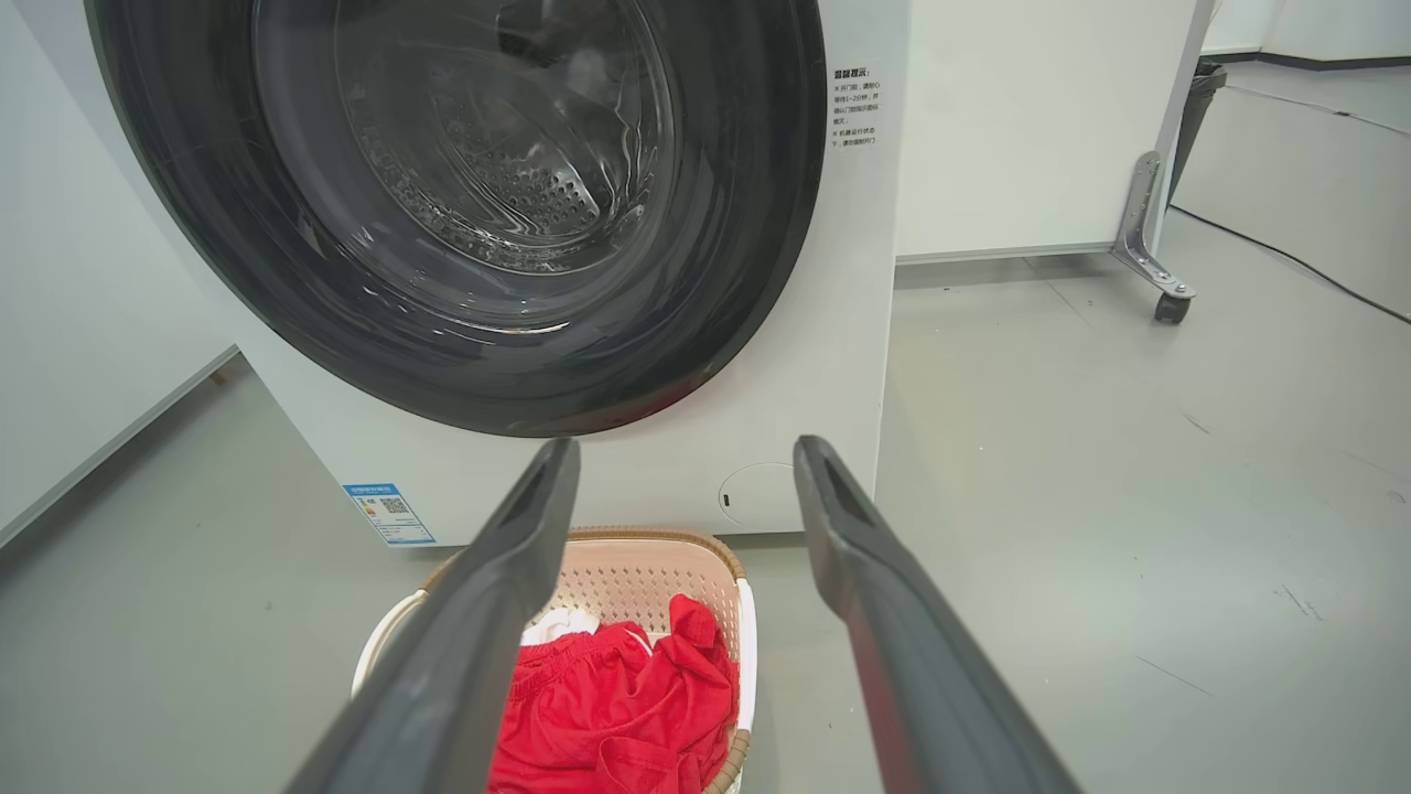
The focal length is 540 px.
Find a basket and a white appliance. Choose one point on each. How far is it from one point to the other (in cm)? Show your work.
Basket: pixel (629, 564), depth ≈ 51.1 cm
White appliance: pixel (531, 205), depth ≈ 47.3 cm
Offset in the image plane ≈ 33.3 cm
Depth offset = 51.1 - 47.3 = 3.8 cm
Distance = √(offset in the image plane² + depth offset²) = √(33.3² + 3.8²) = 33.5 cm
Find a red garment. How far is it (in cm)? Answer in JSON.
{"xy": [620, 712], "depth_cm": 44.0}
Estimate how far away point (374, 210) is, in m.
0.467
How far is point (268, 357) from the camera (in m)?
0.537
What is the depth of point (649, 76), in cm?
37.6
